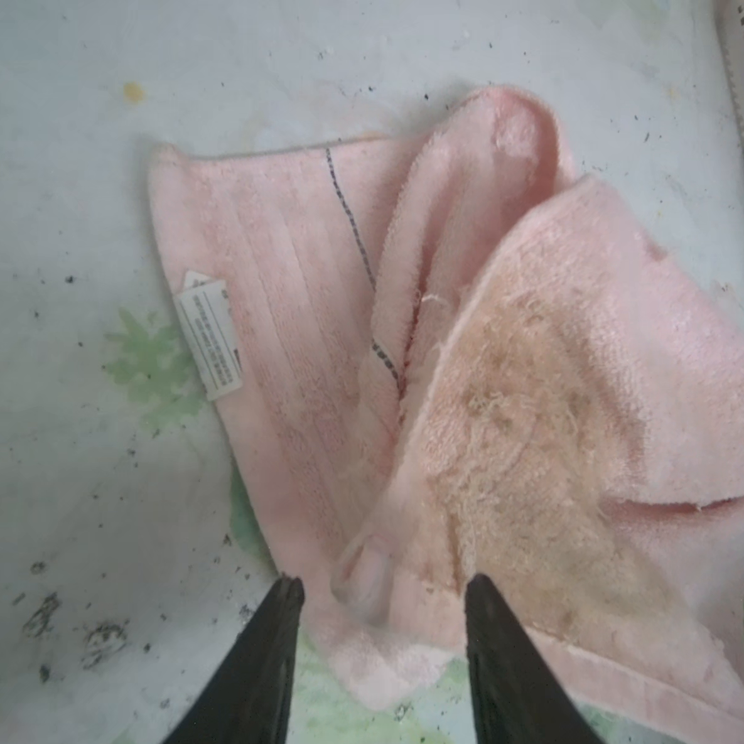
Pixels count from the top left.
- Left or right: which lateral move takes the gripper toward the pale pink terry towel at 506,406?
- Right
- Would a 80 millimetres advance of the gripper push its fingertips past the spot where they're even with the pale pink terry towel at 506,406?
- Yep
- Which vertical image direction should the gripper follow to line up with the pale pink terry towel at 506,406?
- Up
